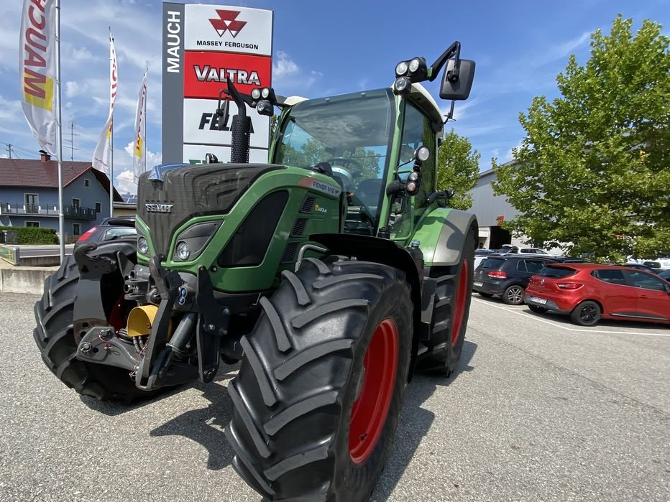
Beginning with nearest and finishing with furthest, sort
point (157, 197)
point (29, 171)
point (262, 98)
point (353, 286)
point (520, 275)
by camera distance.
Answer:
1. point (353, 286)
2. point (157, 197)
3. point (262, 98)
4. point (520, 275)
5. point (29, 171)

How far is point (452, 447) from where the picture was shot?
2805 mm

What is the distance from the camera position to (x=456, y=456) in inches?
106

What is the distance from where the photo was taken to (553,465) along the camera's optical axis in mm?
2701

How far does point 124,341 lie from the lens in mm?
2247

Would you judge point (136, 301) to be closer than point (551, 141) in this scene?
Yes

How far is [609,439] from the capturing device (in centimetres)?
321

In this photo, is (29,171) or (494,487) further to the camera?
(29,171)

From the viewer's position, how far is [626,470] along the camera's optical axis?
2726 millimetres

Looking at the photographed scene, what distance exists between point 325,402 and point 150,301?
3.87 ft

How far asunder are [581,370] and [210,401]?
177 inches

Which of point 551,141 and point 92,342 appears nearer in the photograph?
point 92,342

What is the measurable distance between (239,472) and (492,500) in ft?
4.78

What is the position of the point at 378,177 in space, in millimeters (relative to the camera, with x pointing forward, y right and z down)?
(3384, 334, -572)

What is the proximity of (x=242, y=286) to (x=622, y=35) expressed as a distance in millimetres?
14834

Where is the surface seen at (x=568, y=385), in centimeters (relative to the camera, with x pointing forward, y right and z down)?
(450, 246, 143)

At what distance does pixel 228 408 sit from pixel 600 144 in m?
12.6

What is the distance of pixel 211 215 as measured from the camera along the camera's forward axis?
214 cm

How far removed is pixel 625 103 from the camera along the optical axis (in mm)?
12005

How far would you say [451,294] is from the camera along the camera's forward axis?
373cm

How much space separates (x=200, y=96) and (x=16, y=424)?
716 cm

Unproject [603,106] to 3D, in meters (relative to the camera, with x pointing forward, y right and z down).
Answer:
(12.20, 7.30, -3.91)

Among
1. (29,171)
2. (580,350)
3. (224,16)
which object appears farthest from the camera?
(29,171)
